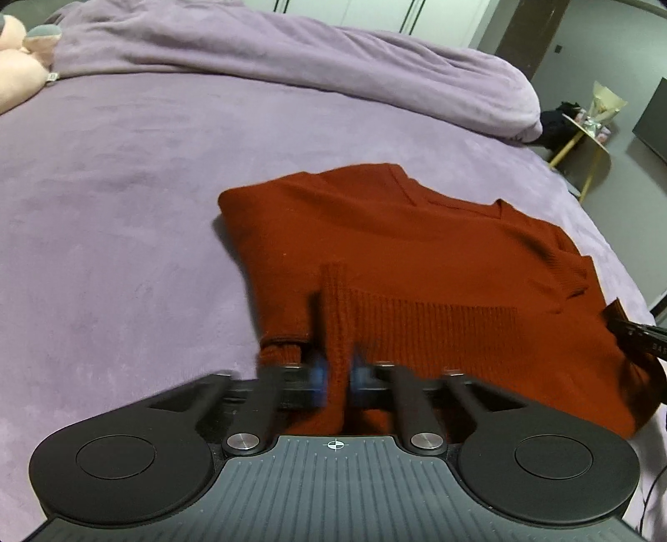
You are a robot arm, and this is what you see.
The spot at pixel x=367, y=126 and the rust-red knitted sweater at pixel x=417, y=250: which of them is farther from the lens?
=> The spot at pixel x=367, y=126.
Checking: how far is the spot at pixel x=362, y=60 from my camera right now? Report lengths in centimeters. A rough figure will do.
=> 60 cm.
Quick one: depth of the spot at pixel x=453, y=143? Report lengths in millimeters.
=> 547 mm.
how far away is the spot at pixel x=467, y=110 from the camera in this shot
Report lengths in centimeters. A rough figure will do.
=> 63 cm.
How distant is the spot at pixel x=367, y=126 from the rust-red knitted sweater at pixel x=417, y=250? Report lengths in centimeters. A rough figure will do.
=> 32 cm.
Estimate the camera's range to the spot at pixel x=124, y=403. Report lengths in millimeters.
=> 126 mm.
